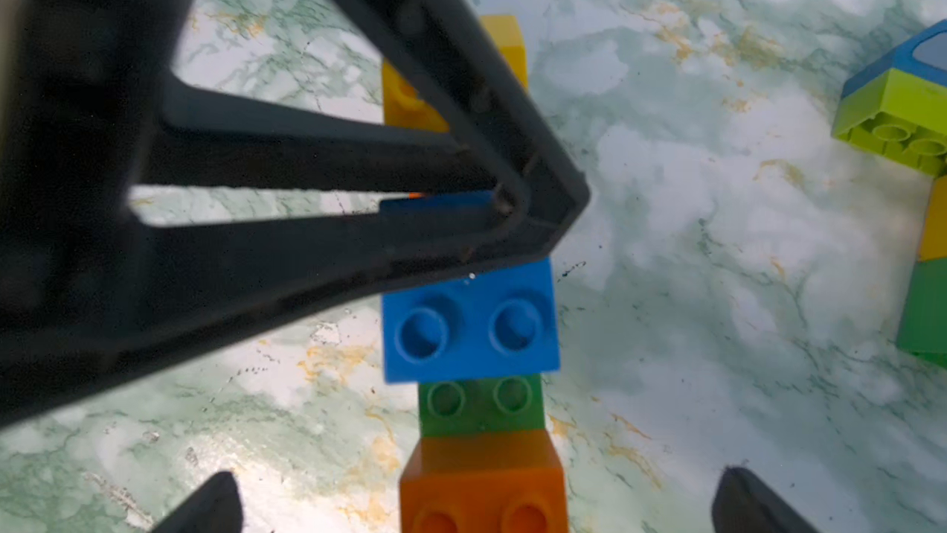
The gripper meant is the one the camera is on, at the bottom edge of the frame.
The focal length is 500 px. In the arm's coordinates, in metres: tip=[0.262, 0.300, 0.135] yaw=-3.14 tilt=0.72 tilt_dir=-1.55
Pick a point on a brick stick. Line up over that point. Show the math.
Brick stick: pixel (471, 325)
Spot straight below the gripper: (468, 499)
Error right in the picture ≈ 0.000 m
Error up in the picture ≈ 0.029 m
Picture right, in the arm's axes = (cos(yaw), sin(yaw)) = (cos(-3.14), sin(-3.14)) = (-1.000, -0.002)
Picture up, in the arm's axes = (-sin(yaw), cos(yaw)) = (0.002, -1.000)
Move = error right · picture right + error up · picture up = 0.000 · (-1.000, -0.002) + 0.029 · (0.002, -1.000) = (0.000, -0.029) m
Target = tip + move = (0.262, 0.300) + (0.000, -0.029) = (0.262, 0.271) m
Distance to move = √(0.000² + (-0.029)²) = 0.029 m
Lined up before moving (within 0.02 m)? 0.029 ≥ 0.02, so no
